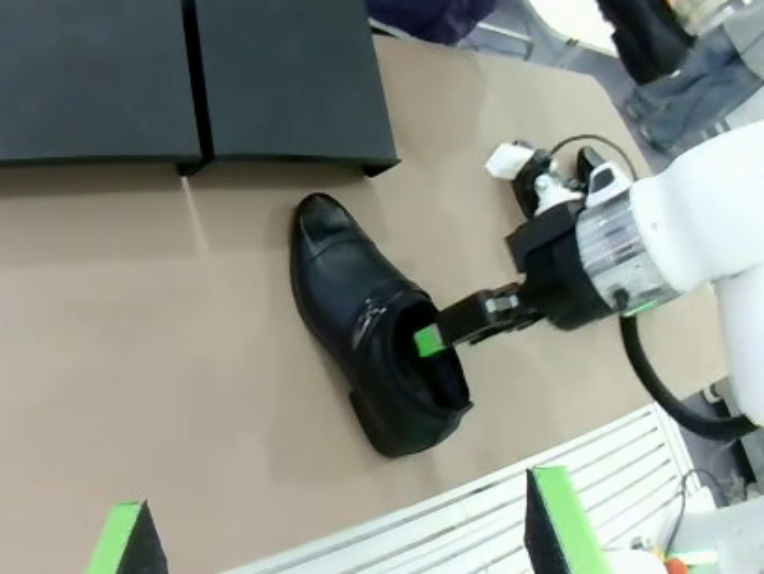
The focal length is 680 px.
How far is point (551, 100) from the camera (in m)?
1.06
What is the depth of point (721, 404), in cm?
247.0
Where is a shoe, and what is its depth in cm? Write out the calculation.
Position in the image: (363, 311)
Edge pixels: (324, 346), (424, 291)
Span in the image = √((424 − 324)² + (346 − 291)²) = 114 px
True span ≈ 10.2 cm
Distance from the camera = focal length × true span / span in the image = 680 × 10.2 / 114 = 60.8 cm
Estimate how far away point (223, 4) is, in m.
0.62
